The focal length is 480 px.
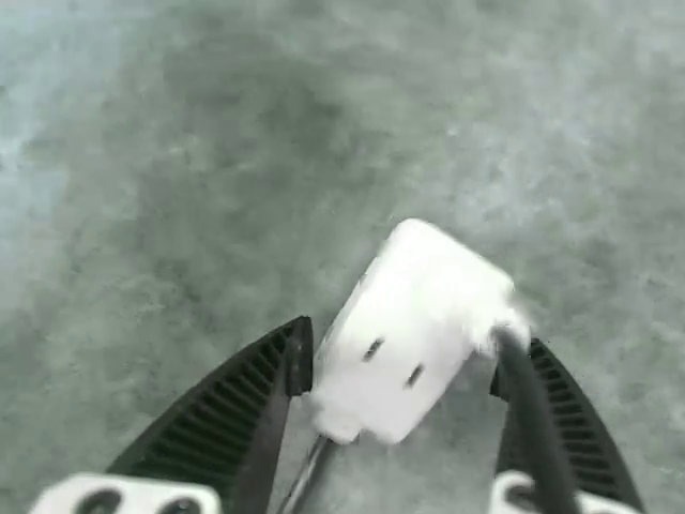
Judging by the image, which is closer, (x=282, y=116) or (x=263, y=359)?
(x=263, y=359)

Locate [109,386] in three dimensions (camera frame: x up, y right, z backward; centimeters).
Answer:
(-3.7, -6.3, -13.6)

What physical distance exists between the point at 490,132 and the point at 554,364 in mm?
63

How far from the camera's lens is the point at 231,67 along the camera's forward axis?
13.1 cm

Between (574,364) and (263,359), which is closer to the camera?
(263,359)

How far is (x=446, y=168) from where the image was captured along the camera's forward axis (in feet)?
0.439

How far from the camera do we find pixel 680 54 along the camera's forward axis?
0.417 feet

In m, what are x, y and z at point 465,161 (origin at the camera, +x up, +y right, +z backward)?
(0.025, 0.035, -0.133)

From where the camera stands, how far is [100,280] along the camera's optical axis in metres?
0.134

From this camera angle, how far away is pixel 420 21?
0.130 m

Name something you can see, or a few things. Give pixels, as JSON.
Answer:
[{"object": "black cord", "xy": [519, 386]}]

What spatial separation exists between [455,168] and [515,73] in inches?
1.14

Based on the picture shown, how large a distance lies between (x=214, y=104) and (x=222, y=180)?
0.067 feet

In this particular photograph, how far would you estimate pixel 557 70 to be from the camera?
0.425 ft

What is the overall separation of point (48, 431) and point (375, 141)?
0.122 meters

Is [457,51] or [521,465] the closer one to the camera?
[521,465]

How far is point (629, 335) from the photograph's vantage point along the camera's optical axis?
13.4 cm

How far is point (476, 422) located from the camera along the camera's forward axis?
13.9 cm
